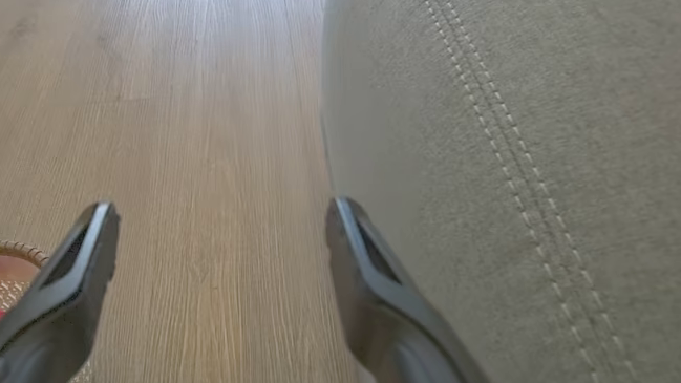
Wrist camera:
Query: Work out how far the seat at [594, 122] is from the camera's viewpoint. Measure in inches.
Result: 7.9 inches
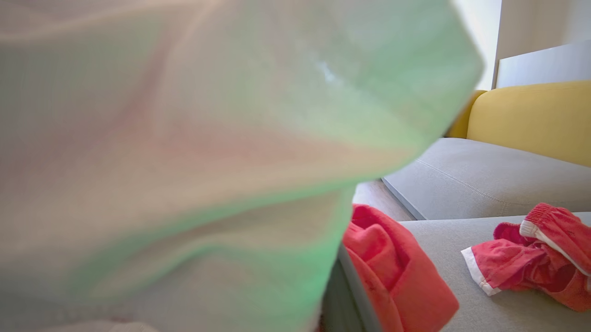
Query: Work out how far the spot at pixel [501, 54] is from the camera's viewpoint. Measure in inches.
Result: 67.0 inches
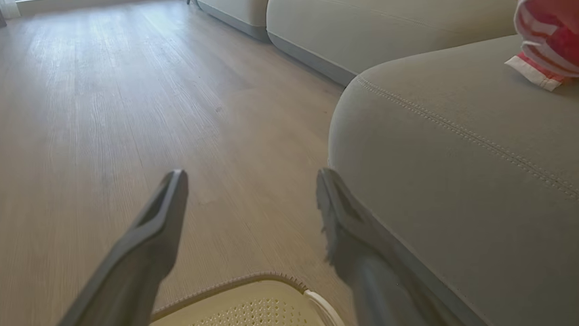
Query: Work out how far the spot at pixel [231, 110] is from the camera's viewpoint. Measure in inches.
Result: 49.0 inches
